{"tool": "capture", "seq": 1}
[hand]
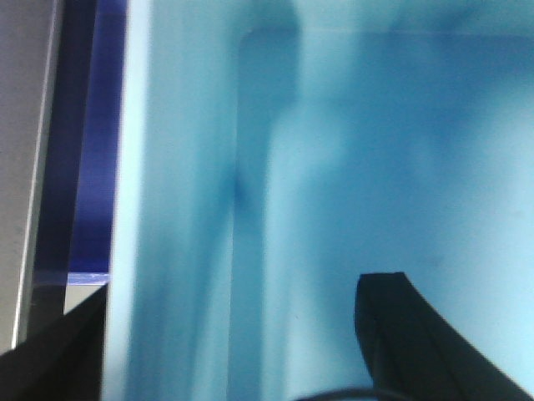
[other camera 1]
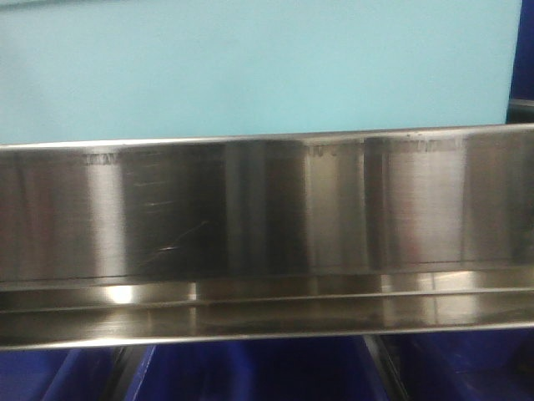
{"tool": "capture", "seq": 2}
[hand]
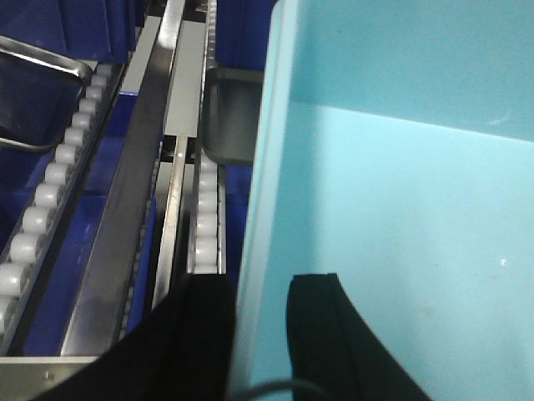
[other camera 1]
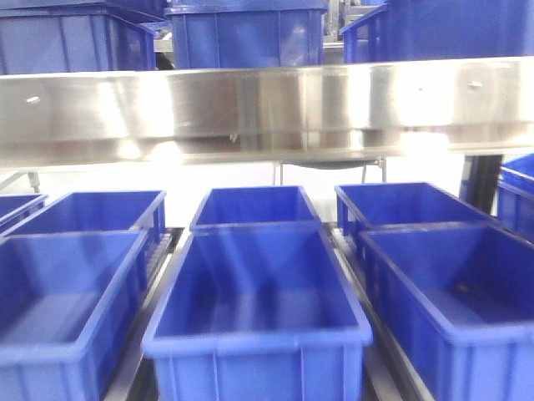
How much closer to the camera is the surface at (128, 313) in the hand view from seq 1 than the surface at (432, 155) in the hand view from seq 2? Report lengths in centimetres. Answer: 15.5 centimetres.
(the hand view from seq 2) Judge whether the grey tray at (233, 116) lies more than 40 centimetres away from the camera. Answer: Yes.
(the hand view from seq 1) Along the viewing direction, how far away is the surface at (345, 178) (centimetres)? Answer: About 17.7 centimetres.
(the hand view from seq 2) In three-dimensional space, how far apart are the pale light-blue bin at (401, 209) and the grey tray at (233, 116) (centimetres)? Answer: About 42.2 centimetres.
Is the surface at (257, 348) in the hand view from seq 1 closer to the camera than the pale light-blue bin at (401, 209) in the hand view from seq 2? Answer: Yes.
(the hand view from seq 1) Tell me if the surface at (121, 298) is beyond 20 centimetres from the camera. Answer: No.
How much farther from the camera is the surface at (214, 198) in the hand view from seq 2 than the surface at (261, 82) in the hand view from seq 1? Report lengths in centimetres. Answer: 31.1 centimetres.
